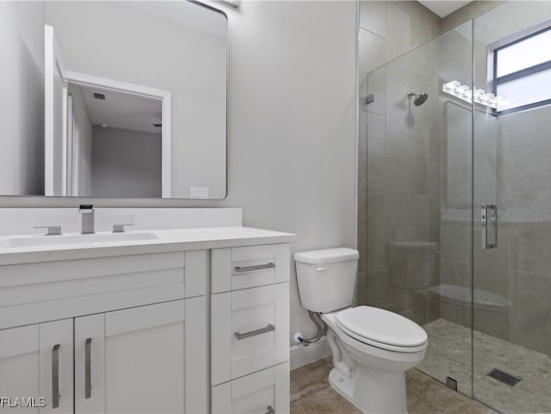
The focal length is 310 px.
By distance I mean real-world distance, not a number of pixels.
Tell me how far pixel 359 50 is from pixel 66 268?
2.14 metres

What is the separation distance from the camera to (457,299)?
183 centimetres

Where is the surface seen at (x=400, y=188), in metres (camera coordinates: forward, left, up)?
(2.03, -0.84, 0.13)

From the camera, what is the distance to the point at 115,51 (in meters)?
1.36

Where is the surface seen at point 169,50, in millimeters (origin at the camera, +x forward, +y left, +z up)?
(1461, 497, 736)

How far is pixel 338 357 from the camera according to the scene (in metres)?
1.69

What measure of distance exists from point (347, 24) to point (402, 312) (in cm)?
199

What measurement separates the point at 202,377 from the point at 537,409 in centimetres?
162

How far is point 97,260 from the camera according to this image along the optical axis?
2.87 feet

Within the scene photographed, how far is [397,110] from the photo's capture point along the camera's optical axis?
203 cm

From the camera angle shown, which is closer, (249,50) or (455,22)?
(249,50)

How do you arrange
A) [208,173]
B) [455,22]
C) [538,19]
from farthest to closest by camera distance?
[455,22], [538,19], [208,173]

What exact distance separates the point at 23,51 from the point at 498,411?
256cm

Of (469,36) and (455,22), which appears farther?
(455,22)

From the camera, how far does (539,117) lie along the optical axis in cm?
170

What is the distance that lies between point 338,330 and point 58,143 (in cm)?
150

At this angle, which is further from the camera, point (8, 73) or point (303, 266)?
point (303, 266)

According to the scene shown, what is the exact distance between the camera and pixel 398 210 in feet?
6.69

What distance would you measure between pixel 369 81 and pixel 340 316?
62.4 inches

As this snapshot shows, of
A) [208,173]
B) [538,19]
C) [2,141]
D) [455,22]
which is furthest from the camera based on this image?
[455,22]

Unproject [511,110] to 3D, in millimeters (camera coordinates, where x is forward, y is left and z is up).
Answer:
(1762, -1411, 575)

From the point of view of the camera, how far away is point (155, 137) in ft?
4.72

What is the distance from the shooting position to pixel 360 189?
214 centimetres
